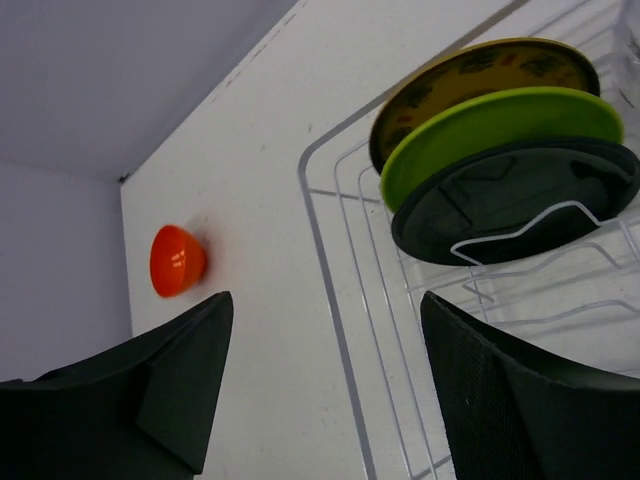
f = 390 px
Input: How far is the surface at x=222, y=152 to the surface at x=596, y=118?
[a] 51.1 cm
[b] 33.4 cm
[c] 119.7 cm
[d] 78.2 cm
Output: [a] 51.1 cm
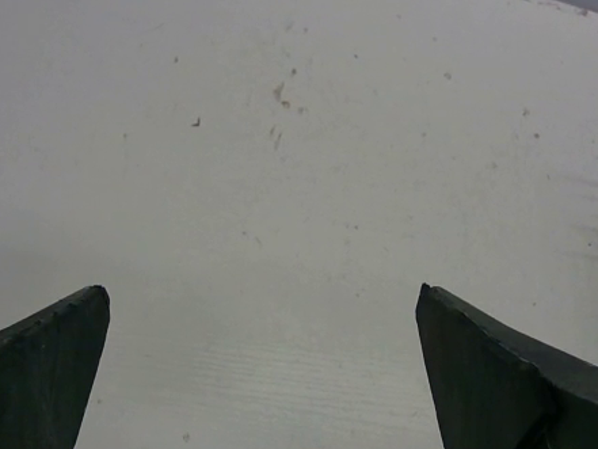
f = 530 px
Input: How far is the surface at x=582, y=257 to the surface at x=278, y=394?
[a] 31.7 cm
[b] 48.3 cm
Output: [a] 31.7 cm
